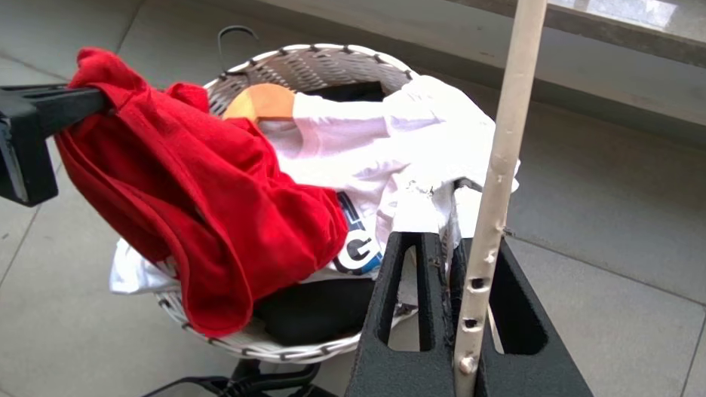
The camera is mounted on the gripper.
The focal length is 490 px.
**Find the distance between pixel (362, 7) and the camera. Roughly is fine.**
About 78cm from the camera.

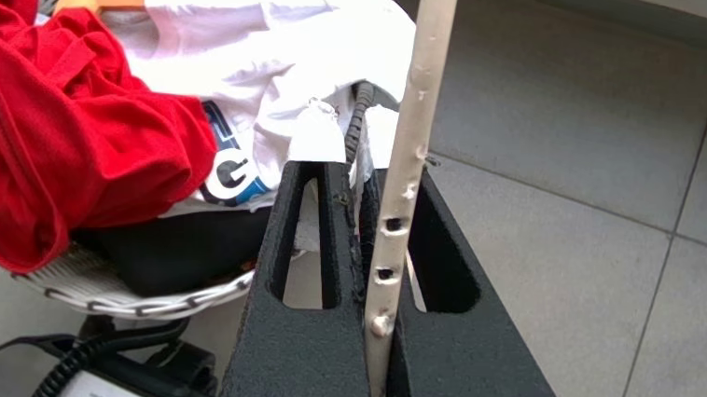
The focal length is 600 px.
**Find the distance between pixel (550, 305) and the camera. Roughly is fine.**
About 78cm from the camera.

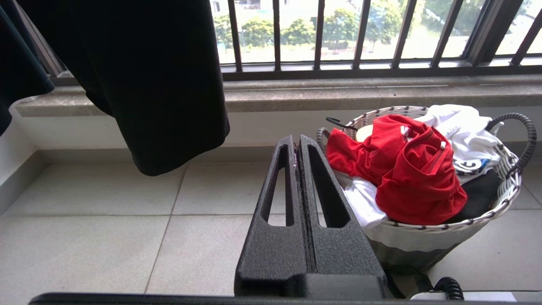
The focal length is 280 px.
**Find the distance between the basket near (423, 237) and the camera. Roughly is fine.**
About 48cm from the camera.

